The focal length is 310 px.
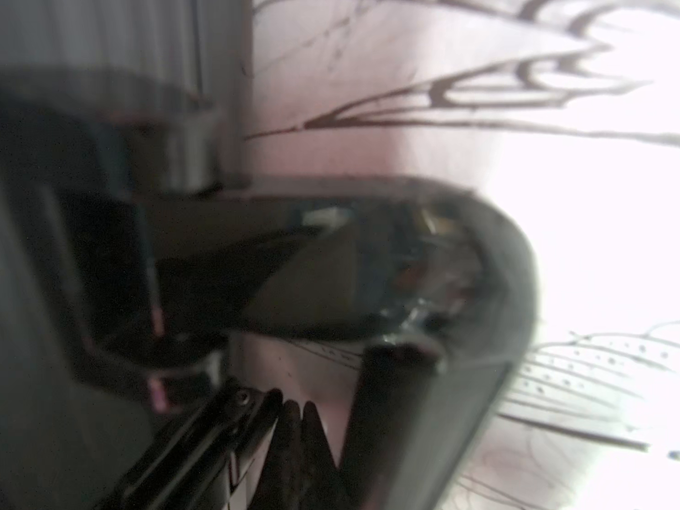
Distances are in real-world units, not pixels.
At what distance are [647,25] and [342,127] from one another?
0.04 metres

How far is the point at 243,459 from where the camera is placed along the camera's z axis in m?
0.08

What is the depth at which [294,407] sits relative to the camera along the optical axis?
0.09 meters

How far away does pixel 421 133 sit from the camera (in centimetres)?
5.7

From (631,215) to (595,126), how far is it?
1.4cm

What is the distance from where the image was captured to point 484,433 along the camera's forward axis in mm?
80

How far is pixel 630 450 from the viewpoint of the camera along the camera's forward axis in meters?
0.07

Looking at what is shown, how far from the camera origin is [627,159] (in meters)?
0.05

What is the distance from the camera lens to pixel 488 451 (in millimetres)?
82

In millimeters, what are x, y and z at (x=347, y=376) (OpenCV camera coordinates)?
(1, 33, 90)

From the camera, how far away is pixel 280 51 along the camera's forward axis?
0.193ft

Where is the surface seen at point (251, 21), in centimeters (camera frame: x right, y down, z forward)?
(-1.8, -4.4, 5.8)

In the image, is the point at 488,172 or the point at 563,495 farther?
the point at 563,495

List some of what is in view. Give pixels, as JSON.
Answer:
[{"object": "black handle", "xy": [492, 270]}]

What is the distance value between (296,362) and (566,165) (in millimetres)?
79
